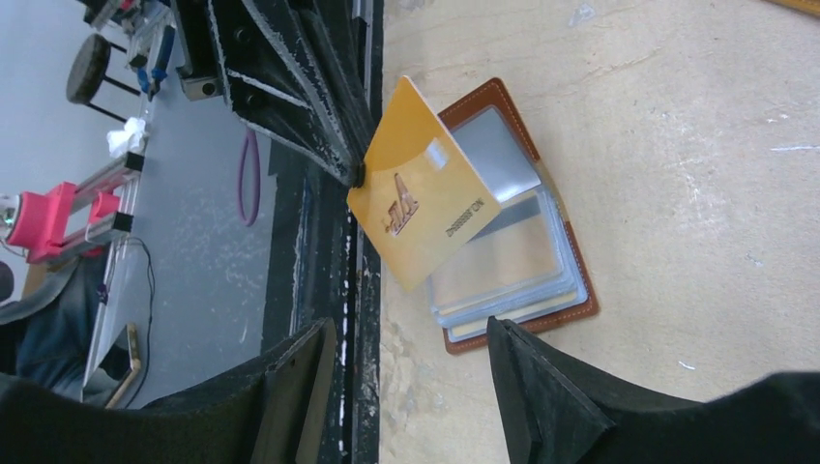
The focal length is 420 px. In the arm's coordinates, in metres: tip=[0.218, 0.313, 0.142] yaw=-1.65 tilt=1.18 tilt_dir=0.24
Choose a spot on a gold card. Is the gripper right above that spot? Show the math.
Gold card: pixel (423, 203)
Going straight down, the gripper lands at: (544, 355)
Error right in the image ≈ 0.009 m, after correcting for the viewing angle (in raw pixels, the point is left of the landing spot)
Error up in the image ≈ 0.048 m
Image right, in the arm's axes = (cos(yaw), sin(yaw)) = (cos(-1.65), sin(-1.65)) = (-0.079, -0.997)
Image up, in the arm's axes = (-sin(yaw), cos(yaw)) = (0.997, -0.079)
Move = error right × image right + error up × image up = 0.009 × (-0.079, -0.997) + 0.048 × (0.997, -0.079) = (0.047, -0.013) m
New position = tip + move = (0.218, 0.313) + (0.047, -0.013) = (0.265, 0.300) m
Length of the move = √(0.047² + (-0.013)²) = 0.049 m
Lined up (within 0.02 m)? 0.049 ≥ 0.02, so no
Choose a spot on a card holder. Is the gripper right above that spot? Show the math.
Card holder: pixel (487, 97)
Going straight down, the gripper lands at: (544, 355)
Error right in the image ≈ 0.001 m
Error up in the image ≈ 0.150 m
Image right, in the arm's axes = (cos(yaw), sin(yaw)) = (cos(-1.65), sin(-1.65)) = (-0.079, -0.997)
Image up, in the arm's axes = (-sin(yaw), cos(yaw)) = (0.997, -0.079)
Move = error right × image right + error up × image up = 0.001 × (-0.079, -0.997) + 0.150 × (0.997, -0.079) = (0.149, -0.013) m
New position = tip + move = (0.218, 0.313) + (0.149, -0.013) = (0.367, 0.300) m
Length of the move = √(0.149² + (-0.013)²) = 0.150 m
Lined up (within 0.02 m)? 0.150 ≥ 0.02, so no
